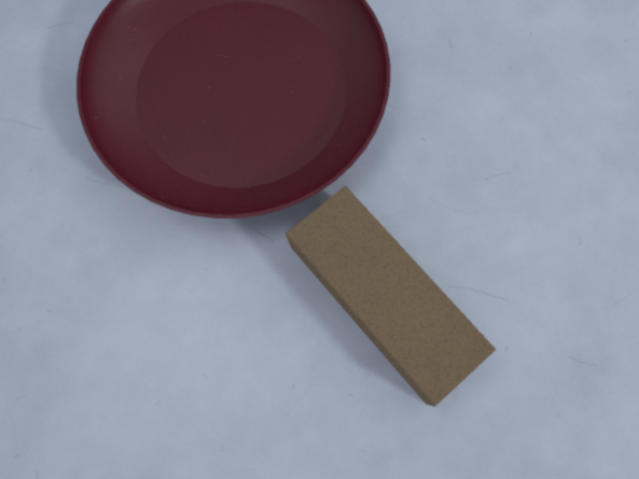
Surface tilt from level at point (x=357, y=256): 0 deg
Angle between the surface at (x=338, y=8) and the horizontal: 38 deg
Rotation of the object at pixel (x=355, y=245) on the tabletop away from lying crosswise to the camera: 50 deg
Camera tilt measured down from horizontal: 74 deg
